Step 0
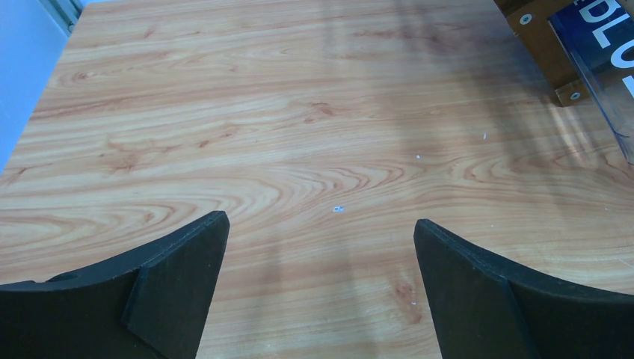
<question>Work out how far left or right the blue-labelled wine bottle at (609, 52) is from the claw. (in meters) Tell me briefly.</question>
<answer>Maybe 0.186 m to the right.</answer>
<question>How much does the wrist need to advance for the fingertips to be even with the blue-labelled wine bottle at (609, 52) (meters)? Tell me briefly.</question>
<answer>0.121 m from the fingertips.</answer>
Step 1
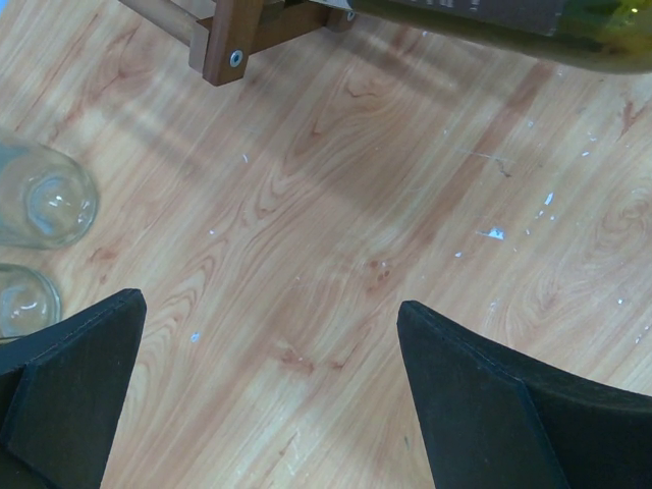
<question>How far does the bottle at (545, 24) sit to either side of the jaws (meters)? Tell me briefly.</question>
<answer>That's 0.087 m to the right.</answer>
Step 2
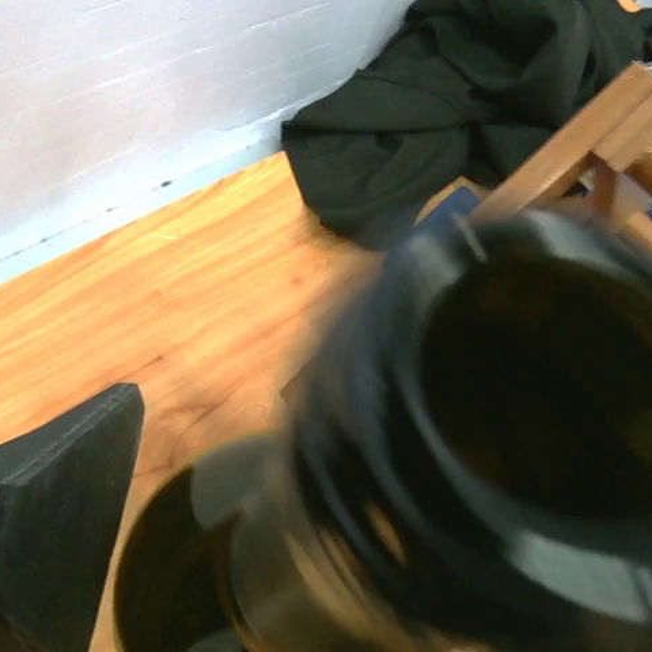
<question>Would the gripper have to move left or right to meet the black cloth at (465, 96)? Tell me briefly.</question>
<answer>Right, that's it.</answer>
